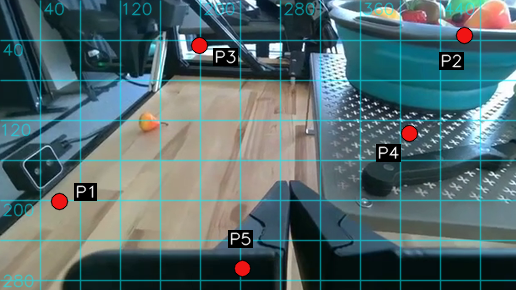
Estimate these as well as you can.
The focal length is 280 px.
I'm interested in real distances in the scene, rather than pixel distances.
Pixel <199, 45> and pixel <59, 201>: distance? 74.4 cm
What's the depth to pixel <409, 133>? 21.9 cm
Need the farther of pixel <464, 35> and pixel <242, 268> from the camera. pixel <464, 35>
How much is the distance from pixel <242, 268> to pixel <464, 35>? 20.8 cm
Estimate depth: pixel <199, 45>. 95.7 cm
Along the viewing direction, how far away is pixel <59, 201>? 34.2 cm
